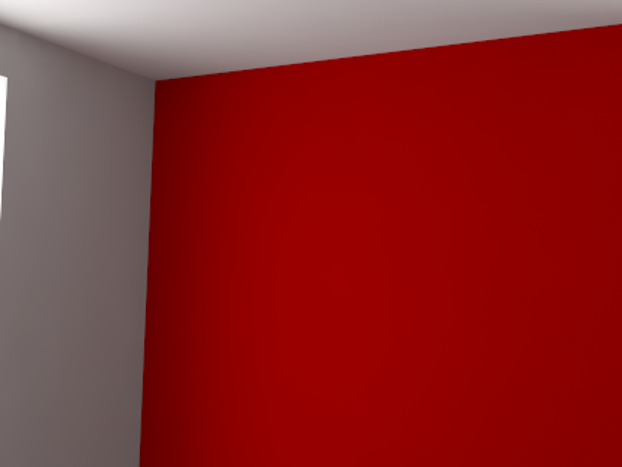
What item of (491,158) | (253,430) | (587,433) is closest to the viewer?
(587,433)

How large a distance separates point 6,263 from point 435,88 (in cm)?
181

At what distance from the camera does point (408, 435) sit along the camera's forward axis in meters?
5.12

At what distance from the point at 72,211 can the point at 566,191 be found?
2032 millimetres

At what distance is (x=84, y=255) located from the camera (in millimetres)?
5560

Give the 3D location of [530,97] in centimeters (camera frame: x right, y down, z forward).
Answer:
(84, -52, 503)

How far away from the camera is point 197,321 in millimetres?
5724

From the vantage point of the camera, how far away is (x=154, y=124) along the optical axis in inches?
236

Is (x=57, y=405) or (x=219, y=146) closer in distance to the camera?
(x=57, y=405)

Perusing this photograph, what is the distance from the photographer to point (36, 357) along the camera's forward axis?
5292mm

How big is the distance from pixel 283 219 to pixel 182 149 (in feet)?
2.10

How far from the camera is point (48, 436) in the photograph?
533 cm

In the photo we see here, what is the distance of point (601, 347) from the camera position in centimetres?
475

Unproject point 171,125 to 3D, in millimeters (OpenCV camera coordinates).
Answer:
(-616, -476, 5937)

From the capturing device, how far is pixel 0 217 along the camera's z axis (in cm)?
517

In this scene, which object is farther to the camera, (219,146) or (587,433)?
(219,146)

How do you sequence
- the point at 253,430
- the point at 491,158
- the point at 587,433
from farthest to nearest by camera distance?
the point at 253,430 → the point at 491,158 → the point at 587,433

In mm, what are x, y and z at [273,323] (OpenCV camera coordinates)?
(-158, 377, 5516)

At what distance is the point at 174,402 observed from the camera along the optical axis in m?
5.73

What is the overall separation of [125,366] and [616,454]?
2.20 meters

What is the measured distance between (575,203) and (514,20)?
2.33 ft

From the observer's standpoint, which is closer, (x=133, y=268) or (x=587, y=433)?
(x=587, y=433)

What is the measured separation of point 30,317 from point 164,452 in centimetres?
90
